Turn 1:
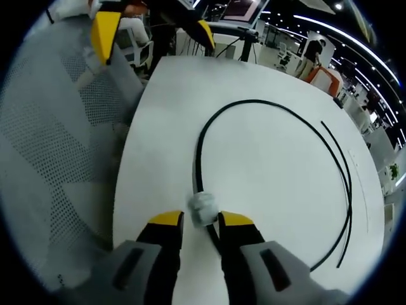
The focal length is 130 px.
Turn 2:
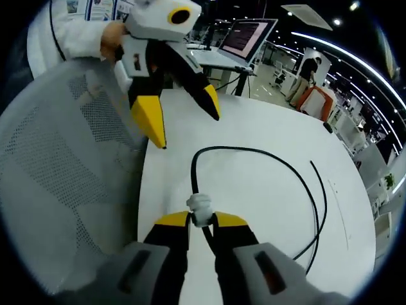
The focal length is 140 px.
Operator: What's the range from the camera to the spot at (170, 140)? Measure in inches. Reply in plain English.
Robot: The spot at (170, 140) appears at a camera distance of 12.4 inches.
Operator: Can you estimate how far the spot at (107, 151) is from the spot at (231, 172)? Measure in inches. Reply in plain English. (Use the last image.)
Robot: In the real scene, the spot at (231, 172) and the spot at (107, 151) are separated by 9.9 inches, point to point.
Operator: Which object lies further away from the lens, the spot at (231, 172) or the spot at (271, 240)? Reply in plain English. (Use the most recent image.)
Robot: As for the spot at (231, 172) and the spot at (271, 240), the farther away is the spot at (231, 172).
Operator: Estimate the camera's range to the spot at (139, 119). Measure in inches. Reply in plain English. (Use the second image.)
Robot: From where the picture was taken, the spot at (139, 119) is about 4.2 inches away.
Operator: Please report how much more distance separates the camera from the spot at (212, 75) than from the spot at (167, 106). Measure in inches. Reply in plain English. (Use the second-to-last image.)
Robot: From the viewpoint, the spot at (212, 75) is farther than the spot at (167, 106) by approximately 3.5 inches.
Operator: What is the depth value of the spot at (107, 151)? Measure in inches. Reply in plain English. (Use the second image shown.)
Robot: Seen from the camera, the spot at (107, 151) lies at a depth of 7.7 inches.
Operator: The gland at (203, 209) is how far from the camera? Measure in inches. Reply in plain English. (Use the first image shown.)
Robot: In camera coordinates, the gland at (203, 209) has a depth of 4.5 inches.
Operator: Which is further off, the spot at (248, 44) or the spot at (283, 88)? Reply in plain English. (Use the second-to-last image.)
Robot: Of the spot at (248, 44) and the spot at (283, 88), the more distant from the viewpoint is the spot at (248, 44).
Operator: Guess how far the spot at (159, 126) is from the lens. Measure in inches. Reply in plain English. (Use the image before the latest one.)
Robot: The spot at (159, 126) has a depth from the camera of 7.2 inches.
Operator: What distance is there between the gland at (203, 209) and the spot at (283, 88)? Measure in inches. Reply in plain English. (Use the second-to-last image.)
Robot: The gland at (203, 209) and the spot at (283, 88) sit about 16.5 inches from each other.
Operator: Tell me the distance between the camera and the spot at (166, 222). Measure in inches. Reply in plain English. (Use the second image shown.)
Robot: The spot at (166, 222) has a depth from the camera of 3.3 inches.
